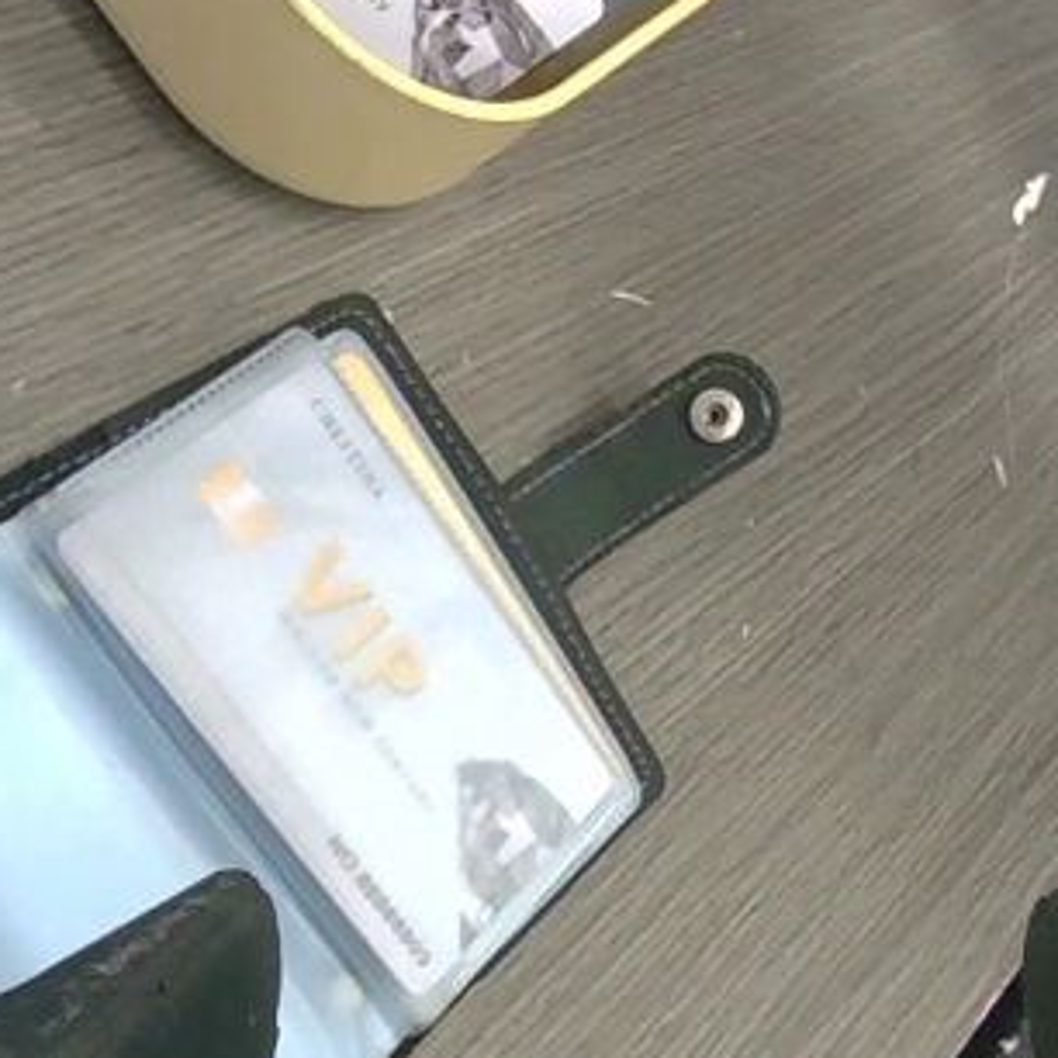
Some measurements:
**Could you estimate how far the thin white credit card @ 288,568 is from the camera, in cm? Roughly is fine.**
Close to 22cm.

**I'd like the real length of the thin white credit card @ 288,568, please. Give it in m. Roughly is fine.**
Approximately 0.09m.

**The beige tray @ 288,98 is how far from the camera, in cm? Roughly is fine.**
22cm, roughly.

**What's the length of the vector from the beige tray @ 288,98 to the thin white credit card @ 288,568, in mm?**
Somewhere around 68mm.

